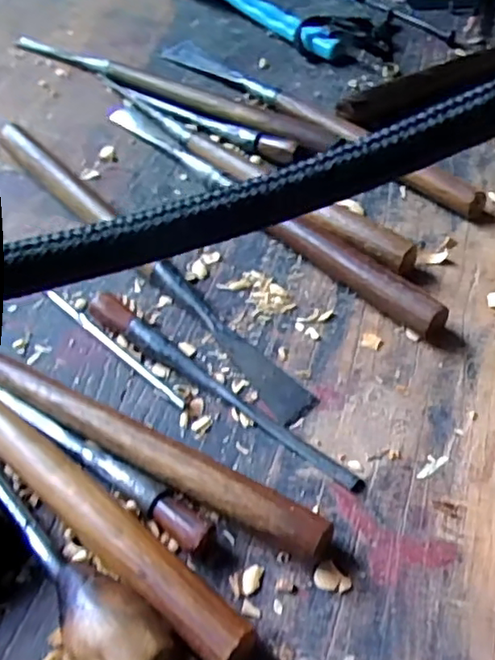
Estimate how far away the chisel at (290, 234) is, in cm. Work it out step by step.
Edge pixels: (122, 108), (442, 330)
Real span: about 21.4 cm
Span in pixels = sqrt((442 - 122)^2 + (330 - 108)^2) = 389 px
Focal length: about 640 px
Depth = focal length * real span / span in pixels = 640 * 21.4 / 389 = 35.2 cm
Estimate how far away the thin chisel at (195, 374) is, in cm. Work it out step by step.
Edge pixels: (92, 299), (355, 493)
Real span: about 14.4 cm
Span in pixels = sqrt((355 - 92)^2 + (493 - 299)^2) = 327 px
Depth = focal length * real span / span in pixels = 640 * 14.4 / 327 = 28.2 cm
